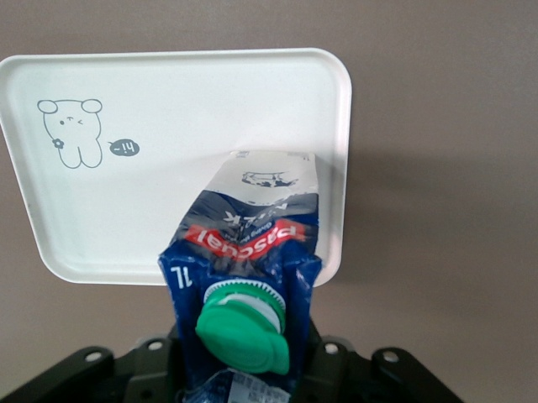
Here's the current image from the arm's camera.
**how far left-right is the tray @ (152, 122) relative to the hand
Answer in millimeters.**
Maybe 95 mm to the left.

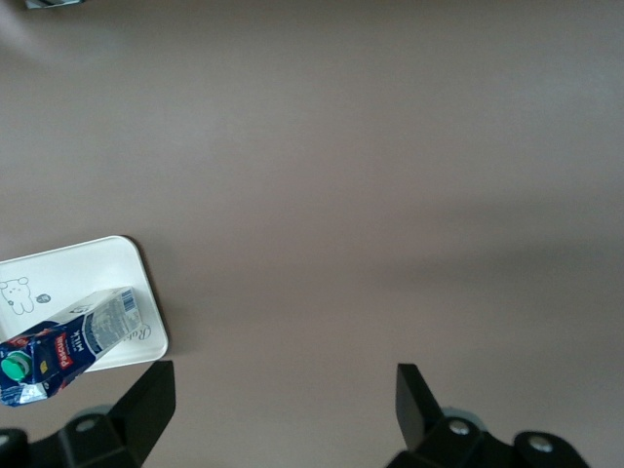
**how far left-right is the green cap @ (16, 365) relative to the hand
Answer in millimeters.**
Maybe 334 mm to the left.

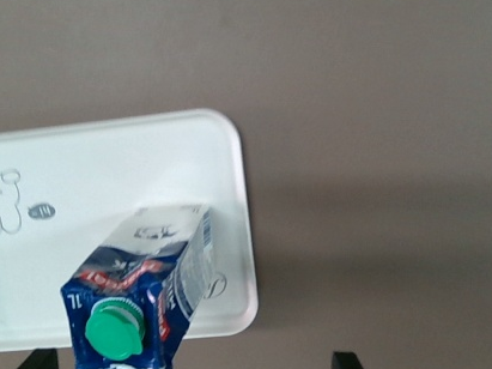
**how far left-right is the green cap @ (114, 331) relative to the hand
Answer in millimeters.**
Maybe 53 mm to the left.

